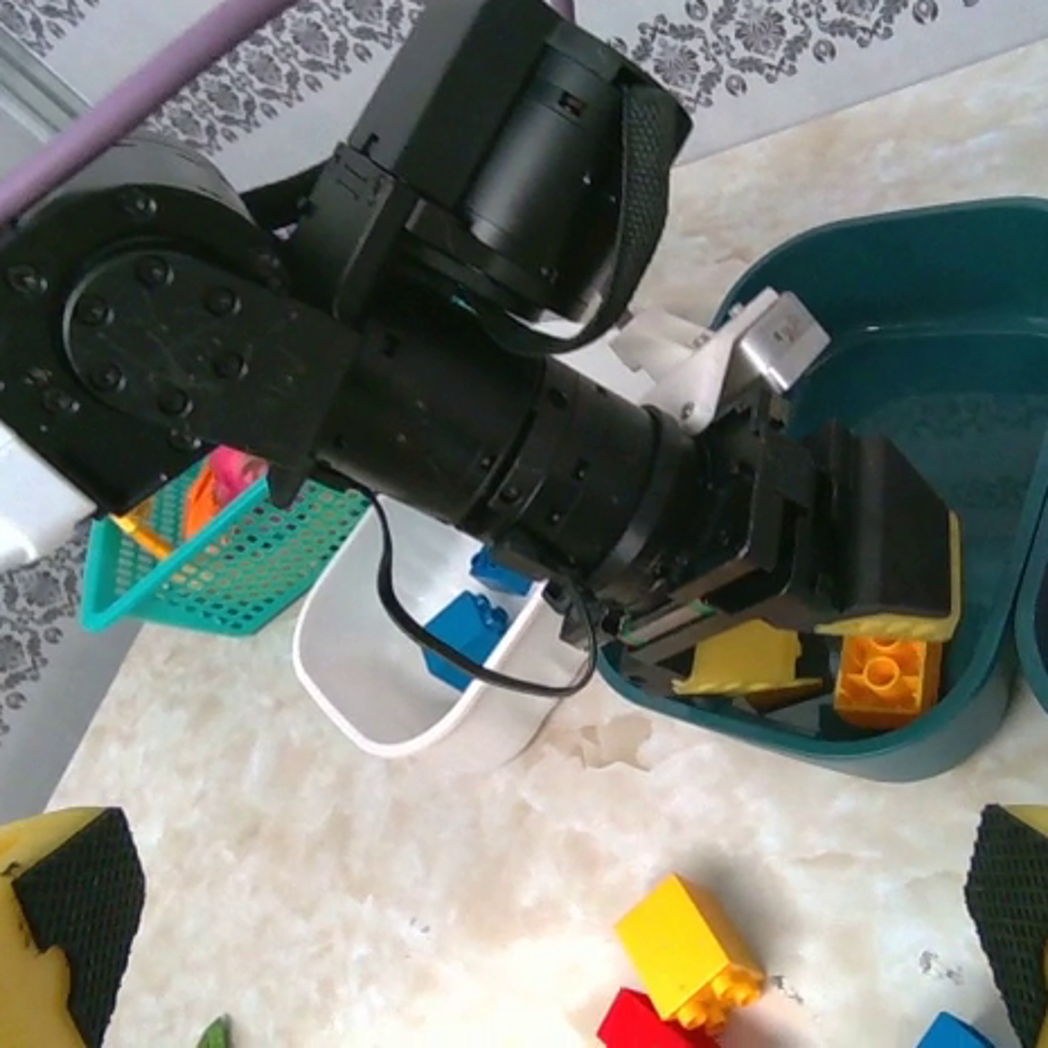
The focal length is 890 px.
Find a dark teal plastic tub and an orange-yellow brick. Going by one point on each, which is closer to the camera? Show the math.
Dark teal plastic tub: pixel (954, 309), depth ≈ 41.3 cm
Orange-yellow brick: pixel (695, 963), depth ≈ 30.6 cm
Depths: 30.6 < 41.3
Closer: orange-yellow brick
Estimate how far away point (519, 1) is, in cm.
19.0
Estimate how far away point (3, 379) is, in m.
0.170
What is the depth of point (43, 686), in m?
0.748
